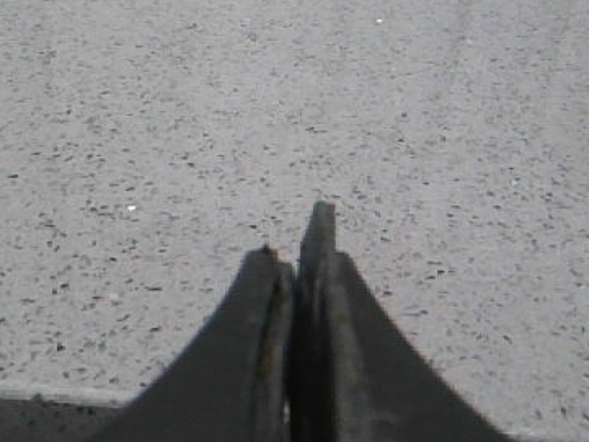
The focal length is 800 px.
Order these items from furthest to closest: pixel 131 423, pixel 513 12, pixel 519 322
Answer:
1. pixel 513 12
2. pixel 519 322
3. pixel 131 423

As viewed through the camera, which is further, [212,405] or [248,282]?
[248,282]

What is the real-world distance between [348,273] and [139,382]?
0.10 meters

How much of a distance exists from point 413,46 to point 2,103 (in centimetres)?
18.3

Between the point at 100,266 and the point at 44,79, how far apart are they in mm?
113

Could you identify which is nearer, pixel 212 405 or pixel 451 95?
pixel 212 405

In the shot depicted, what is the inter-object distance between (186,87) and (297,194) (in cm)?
8.0

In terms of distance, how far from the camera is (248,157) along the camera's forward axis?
10.73 inches

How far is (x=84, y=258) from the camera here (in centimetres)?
22.3

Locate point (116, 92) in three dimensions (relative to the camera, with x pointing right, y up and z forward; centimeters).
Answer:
(-6.7, 4.9, 29.9)

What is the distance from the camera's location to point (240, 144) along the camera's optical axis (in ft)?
0.92

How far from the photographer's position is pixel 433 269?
23.4 centimetres

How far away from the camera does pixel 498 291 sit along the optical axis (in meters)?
0.23

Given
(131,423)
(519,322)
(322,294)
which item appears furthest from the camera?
(519,322)

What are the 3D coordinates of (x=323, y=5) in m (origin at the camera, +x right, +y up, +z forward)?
(0.015, 0.109, 0.397)

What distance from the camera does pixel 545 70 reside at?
14.14 inches

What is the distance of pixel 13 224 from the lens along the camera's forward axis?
0.758 ft

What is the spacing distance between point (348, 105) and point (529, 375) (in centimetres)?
14.0

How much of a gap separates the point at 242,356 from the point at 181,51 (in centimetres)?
26.4

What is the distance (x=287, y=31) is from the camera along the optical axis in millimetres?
365

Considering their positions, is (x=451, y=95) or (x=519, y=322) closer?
(x=519, y=322)

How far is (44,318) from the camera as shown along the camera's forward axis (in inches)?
7.99

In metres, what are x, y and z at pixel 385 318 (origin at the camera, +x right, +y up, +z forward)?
(0.011, -0.012, 0.100)
